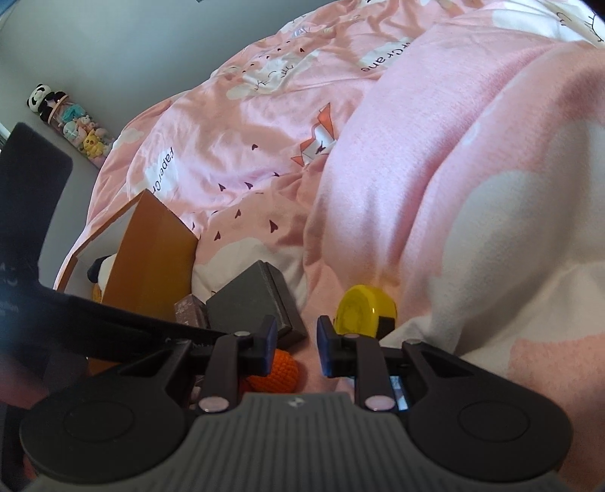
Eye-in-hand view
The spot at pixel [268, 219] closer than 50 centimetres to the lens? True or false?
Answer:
True.
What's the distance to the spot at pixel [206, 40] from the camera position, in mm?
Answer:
Looks like 1425 millimetres.
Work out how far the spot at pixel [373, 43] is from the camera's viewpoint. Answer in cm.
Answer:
41.7 centimetres, roughly.
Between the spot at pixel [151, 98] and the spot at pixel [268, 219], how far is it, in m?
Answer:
Somewhere around 2.032 metres.
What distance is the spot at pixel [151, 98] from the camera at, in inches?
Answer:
About 64.7 inches.
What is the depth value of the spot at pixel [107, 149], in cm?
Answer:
171.4 centimetres.
